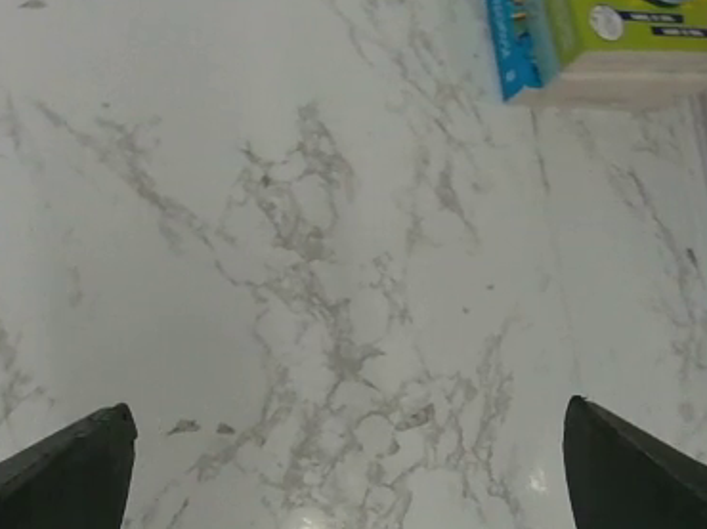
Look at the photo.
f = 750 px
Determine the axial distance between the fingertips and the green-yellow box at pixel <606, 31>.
319 mm.

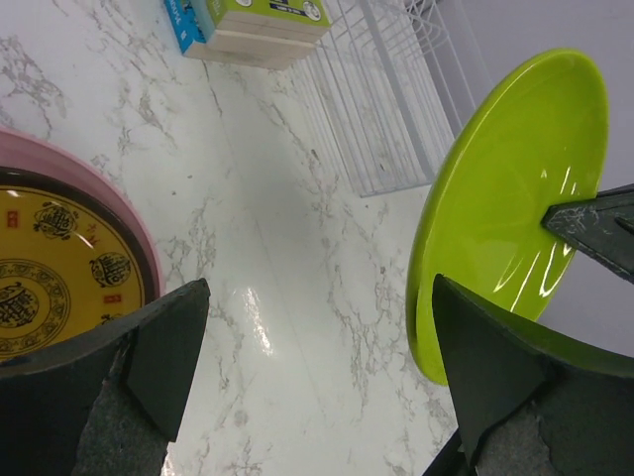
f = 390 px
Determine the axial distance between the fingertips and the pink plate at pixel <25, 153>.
110 mm.

